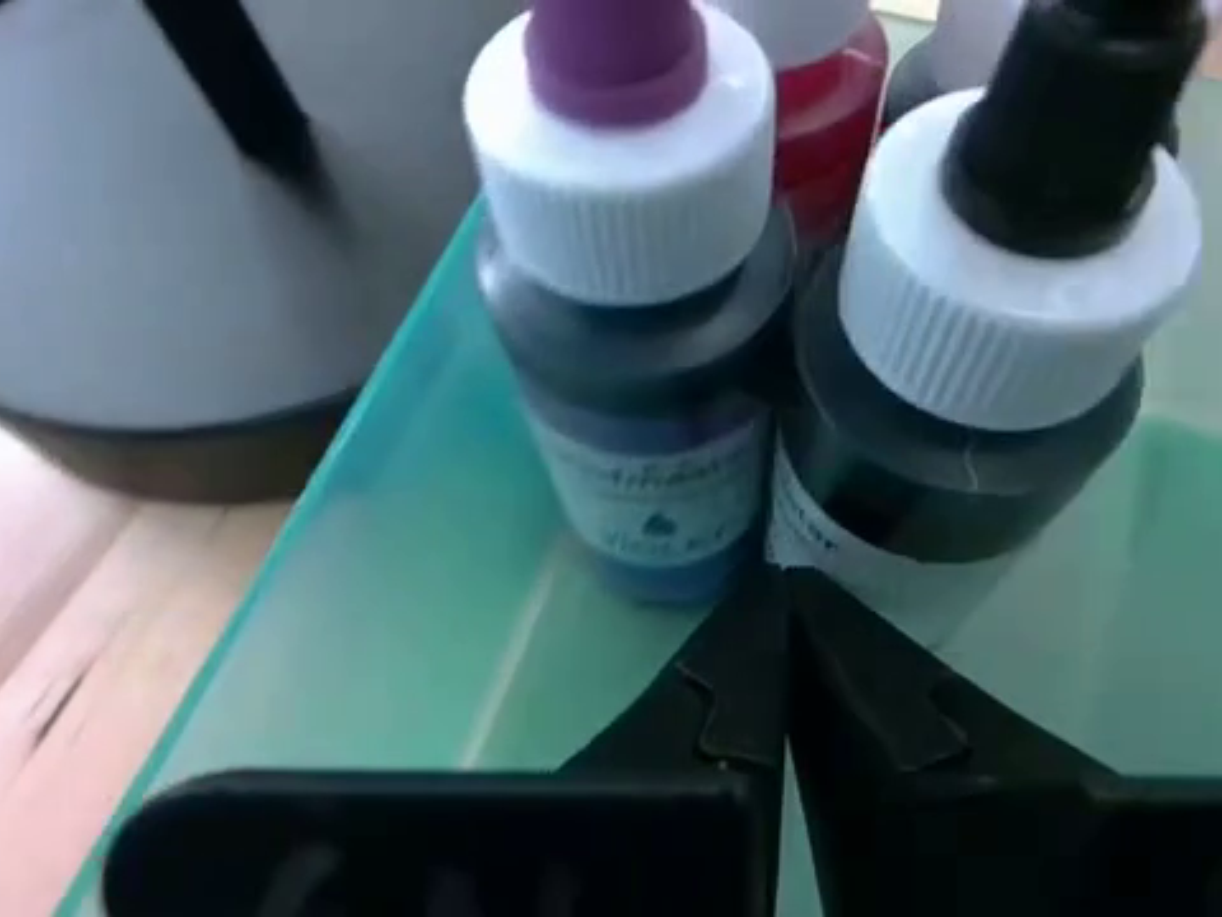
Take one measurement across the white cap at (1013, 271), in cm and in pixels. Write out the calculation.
Physical span ≈ 2.7 cm
Opposite edges: (856, 220), (1160, 320)
Span in pixels = √((1160 - 856)² + (320 - 220)²) = 320 px
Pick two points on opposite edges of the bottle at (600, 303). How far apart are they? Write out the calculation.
Physical span ≈ 3.3 cm
Opposite edges: (489, 313), (790, 287)
Span in pixels = √((790 - 489)² + (313 - 287)²) = 302 px
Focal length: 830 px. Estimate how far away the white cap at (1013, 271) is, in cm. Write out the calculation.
Distance = focal length · physical span / span in pixels = 830 · 2.7 / 320 = 7.0 cm
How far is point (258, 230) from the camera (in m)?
0.156
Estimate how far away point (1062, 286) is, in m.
0.068
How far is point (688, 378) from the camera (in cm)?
8.8
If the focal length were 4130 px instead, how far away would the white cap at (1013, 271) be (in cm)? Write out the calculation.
Distance = focal length · physical span / span in pixels = 4130 · 2.7 / 320 = 34.8 cm
